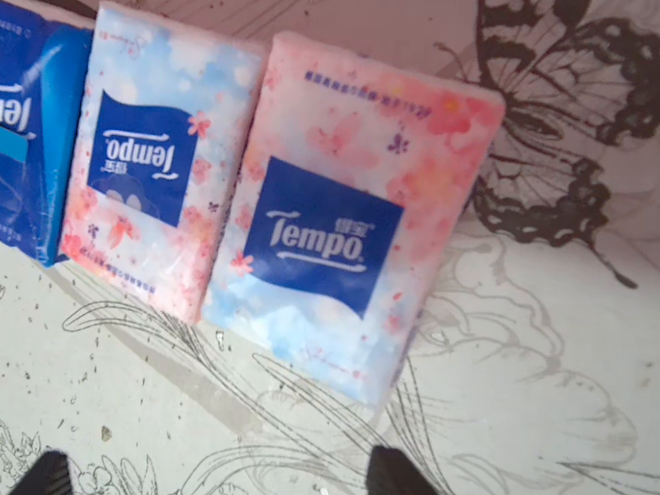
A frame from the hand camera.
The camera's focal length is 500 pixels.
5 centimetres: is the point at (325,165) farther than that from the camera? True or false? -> true
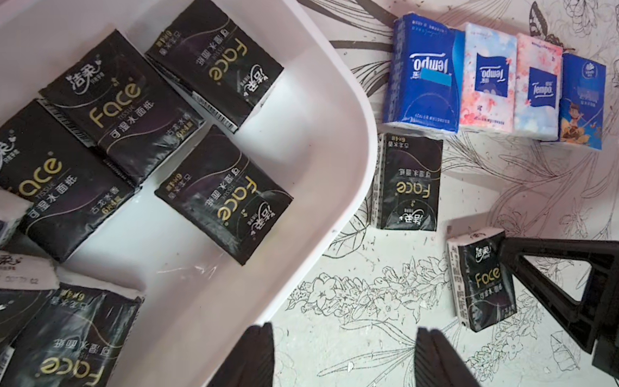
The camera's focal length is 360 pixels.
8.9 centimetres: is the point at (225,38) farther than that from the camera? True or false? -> true
